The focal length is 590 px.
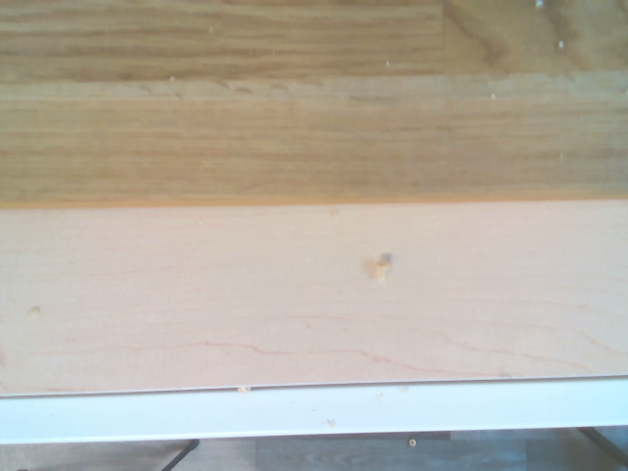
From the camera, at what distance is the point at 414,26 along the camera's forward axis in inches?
8.27

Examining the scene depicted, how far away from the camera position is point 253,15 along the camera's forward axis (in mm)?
211

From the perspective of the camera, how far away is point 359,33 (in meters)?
0.21

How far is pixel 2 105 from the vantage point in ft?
0.69

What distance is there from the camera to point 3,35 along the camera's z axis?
0.695 ft

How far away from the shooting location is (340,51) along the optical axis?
0.689 feet
